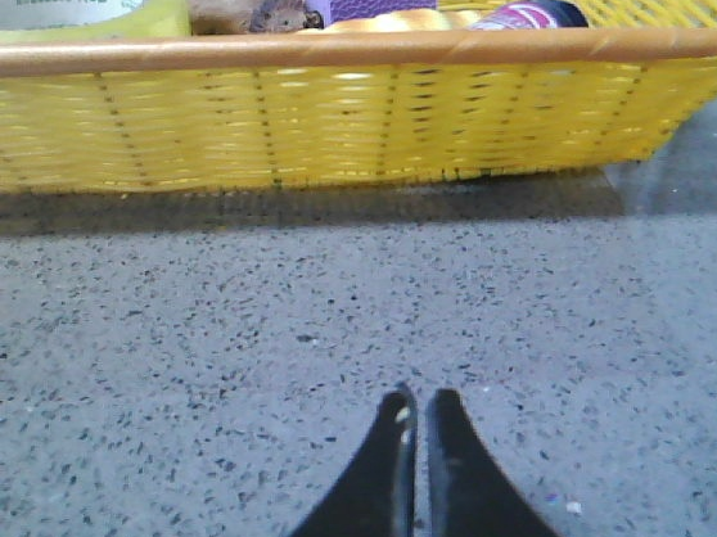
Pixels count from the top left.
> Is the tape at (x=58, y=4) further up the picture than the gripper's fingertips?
Yes.
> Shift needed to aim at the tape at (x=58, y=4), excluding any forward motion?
Left: 163 mm and up: 80 mm.
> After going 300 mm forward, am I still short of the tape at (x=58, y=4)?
No.
